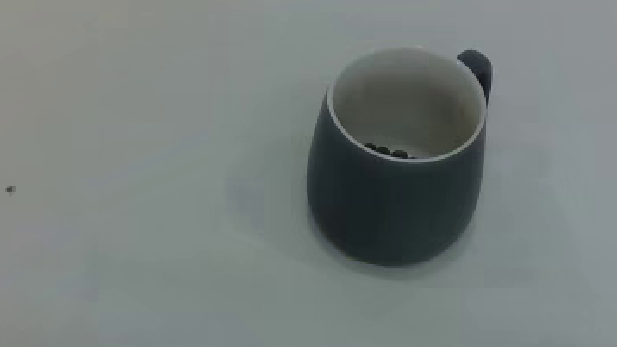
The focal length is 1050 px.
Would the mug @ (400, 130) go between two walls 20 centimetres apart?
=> yes
